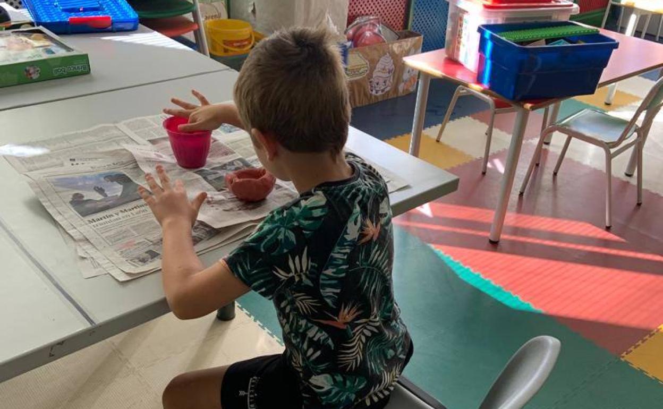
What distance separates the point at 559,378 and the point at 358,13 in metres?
2.75

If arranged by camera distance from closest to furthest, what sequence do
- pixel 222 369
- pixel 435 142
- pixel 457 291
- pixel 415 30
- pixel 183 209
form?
pixel 183 209 → pixel 222 369 → pixel 457 291 → pixel 435 142 → pixel 415 30

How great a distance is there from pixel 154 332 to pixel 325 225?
1276mm

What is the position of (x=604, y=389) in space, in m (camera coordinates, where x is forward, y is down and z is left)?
(1.89, 0.57, -0.83)

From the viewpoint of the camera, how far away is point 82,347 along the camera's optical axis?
82 cm

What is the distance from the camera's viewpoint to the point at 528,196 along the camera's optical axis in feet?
9.65

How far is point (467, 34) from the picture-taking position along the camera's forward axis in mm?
2436

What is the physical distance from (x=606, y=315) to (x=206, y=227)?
168cm

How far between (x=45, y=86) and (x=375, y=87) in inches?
95.8

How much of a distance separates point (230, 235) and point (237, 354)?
988mm

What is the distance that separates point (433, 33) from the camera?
15.0 feet

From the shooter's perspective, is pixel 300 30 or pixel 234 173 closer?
pixel 300 30

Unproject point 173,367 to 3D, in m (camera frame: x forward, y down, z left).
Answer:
(1.86, 0.49, 0.47)

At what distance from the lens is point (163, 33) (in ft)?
9.00

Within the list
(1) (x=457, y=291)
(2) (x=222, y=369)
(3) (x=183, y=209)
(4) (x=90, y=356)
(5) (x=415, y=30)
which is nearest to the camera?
(3) (x=183, y=209)

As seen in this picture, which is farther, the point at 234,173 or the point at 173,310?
the point at 234,173

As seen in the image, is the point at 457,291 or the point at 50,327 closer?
the point at 50,327

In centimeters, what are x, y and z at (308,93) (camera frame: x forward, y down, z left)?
(87, -16, 3)

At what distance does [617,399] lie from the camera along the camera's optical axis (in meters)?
1.86

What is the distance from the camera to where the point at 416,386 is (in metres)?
1.17

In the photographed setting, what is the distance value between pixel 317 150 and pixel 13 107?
3.00 feet

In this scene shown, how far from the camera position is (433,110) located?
3.77 metres

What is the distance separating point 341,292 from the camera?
0.94m
